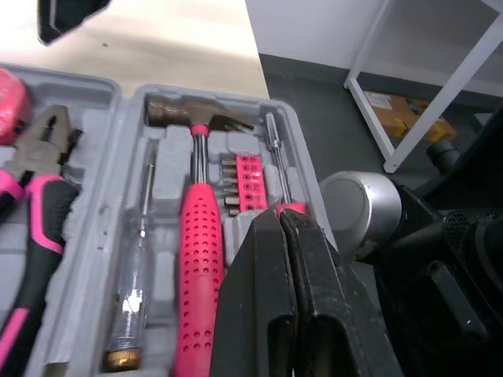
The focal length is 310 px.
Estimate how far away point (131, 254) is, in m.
0.14
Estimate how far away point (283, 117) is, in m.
0.23
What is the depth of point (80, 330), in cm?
11.5
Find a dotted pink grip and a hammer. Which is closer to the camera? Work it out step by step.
Dotted pink grip: pixel (248, 165), depth: about 19.1 cm
Hammer: pixel (201, 249), depth: about 14.8 cm
Depths: 14.8 < 19.1
Closer to the camera: hammer
